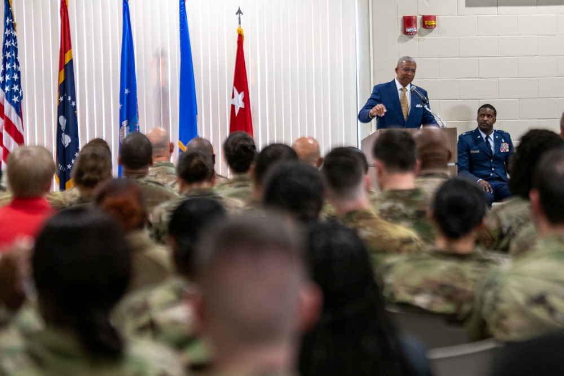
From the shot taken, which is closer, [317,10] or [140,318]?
[140,318]

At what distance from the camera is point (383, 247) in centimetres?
432

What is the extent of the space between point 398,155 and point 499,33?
9300mm

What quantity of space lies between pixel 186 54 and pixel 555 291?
11095mm

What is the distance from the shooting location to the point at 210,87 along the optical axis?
48.4 feet

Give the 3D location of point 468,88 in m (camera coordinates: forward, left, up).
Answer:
(14.69, -2.08, 1.12)

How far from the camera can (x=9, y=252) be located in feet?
8.59

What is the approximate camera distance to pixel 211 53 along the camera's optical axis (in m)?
14.6

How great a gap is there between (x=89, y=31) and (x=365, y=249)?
1220 centimetres

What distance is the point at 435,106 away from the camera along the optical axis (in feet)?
47.9

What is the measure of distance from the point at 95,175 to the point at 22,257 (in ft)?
11.3

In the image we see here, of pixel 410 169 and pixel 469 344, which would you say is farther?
pixel 410 169

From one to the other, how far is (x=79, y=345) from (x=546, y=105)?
1329 cm

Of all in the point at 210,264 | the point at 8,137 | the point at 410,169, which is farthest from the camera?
the point at 8,137

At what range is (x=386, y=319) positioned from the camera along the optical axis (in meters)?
2.43

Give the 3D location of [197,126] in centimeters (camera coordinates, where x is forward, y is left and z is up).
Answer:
(1395, 90, 65)

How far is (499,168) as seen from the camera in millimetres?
13484

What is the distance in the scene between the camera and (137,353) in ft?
7.25

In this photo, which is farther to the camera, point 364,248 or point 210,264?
point 364,248

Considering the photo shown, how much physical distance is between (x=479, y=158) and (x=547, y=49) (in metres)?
2.04

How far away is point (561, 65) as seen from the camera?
49.0ft

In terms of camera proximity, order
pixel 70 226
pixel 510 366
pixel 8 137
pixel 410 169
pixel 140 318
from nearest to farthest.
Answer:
pixel 510 366, pixel 70 226, pixel 140 318, pixel 410 169, pixel 8 137

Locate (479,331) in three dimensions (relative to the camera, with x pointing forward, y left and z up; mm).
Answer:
(3326, -500, -364)
